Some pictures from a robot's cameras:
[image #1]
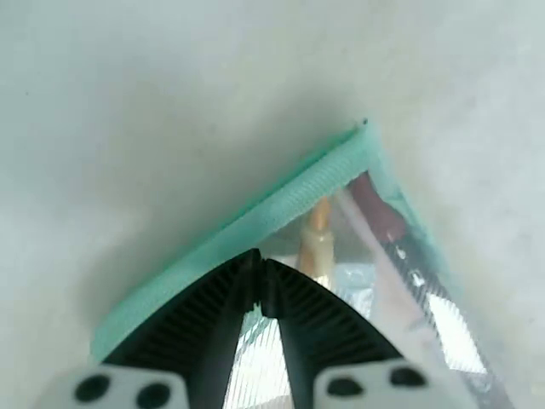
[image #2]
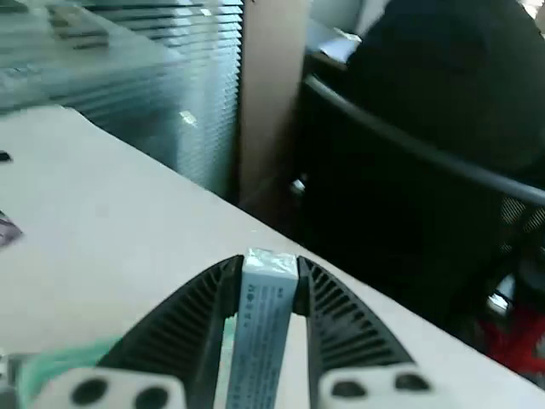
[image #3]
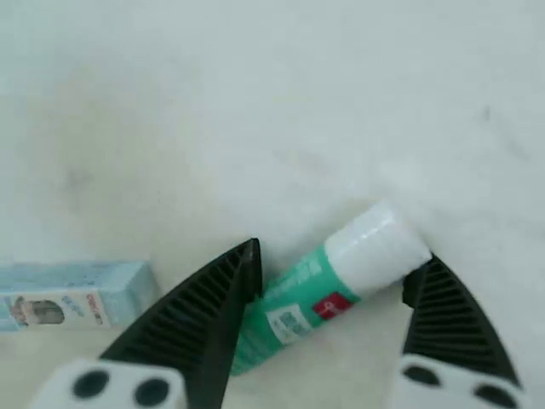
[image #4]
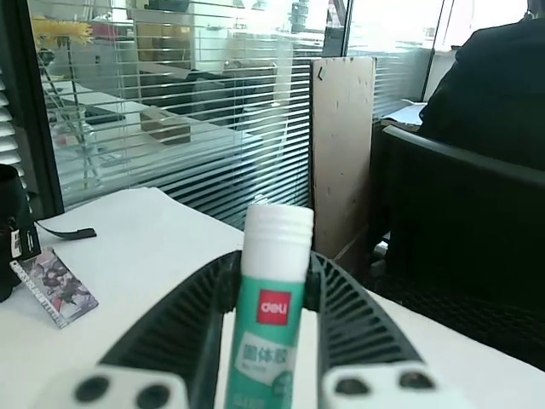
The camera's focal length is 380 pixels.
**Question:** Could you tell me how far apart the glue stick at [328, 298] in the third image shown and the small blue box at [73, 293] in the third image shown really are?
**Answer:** 8 cm

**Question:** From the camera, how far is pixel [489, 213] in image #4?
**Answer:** 60 cm

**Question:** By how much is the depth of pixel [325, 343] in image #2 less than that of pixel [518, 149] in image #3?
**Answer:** 2 cm

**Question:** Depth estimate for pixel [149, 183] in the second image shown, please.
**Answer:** 60 cm

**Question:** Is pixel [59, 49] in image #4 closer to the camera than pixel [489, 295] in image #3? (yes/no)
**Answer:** no

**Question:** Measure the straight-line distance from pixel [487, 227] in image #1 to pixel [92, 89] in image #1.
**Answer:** 15 cm

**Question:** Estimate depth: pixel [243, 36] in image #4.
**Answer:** 96 cm

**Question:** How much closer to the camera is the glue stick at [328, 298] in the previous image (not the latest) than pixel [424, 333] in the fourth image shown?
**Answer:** 35 cm

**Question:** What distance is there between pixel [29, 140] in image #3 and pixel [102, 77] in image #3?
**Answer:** 3 cm

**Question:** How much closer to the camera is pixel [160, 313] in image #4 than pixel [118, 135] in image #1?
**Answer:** 4 cm

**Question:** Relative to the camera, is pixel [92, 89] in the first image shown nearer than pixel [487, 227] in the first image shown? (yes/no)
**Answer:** yes

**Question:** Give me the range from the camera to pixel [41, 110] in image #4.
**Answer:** 60 cm

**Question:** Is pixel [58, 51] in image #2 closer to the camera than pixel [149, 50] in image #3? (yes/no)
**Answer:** no

